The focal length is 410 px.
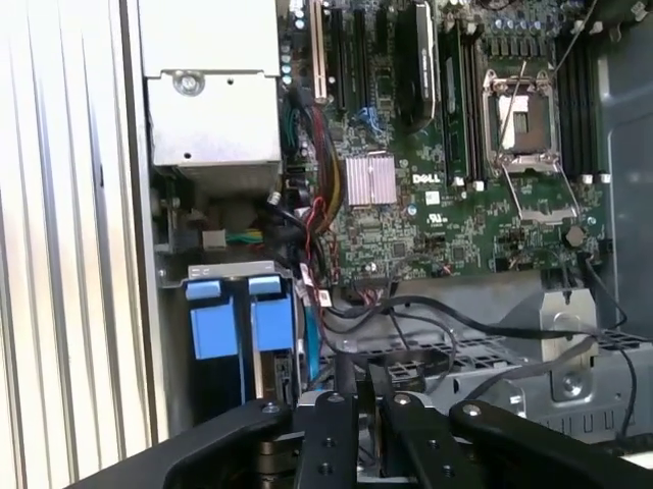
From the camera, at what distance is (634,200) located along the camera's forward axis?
38.5 cm

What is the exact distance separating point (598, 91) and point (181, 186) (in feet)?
1.352

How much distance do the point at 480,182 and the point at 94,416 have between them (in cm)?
39.2

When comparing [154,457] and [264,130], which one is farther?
[264,130]

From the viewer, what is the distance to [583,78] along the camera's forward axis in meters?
0.395

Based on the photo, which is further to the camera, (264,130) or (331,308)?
(331,308)

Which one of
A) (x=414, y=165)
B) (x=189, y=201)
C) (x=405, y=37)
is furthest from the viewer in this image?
(x=414, y=165)

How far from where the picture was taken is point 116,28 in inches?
13.68

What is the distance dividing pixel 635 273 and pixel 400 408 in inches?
15.81

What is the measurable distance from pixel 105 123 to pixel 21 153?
7.0 cm

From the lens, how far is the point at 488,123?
0.380 metres

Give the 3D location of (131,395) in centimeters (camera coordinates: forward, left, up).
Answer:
(34.7, 16.9, -12.7)

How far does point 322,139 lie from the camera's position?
0.284m

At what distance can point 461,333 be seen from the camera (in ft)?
1.254

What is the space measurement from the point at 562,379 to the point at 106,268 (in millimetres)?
381

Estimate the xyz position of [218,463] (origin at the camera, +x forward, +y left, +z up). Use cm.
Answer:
(8.7, 2.3, -4.6)

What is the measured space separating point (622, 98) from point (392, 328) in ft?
1.028

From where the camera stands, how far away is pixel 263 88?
8.00 inches

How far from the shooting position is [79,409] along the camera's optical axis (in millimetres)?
339

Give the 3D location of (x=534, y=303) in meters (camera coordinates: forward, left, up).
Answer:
(0.314, -0.163, -0.042)

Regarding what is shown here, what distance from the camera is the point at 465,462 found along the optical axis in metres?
0.078

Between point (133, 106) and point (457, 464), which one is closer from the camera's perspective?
point (457, 464)

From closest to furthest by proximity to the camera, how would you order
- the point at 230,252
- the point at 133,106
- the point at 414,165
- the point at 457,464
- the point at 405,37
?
1. the point at 457,464
2. the point at 133,106
3. the point at 230,252
4. the point at 405,37
5. the point at 414,165
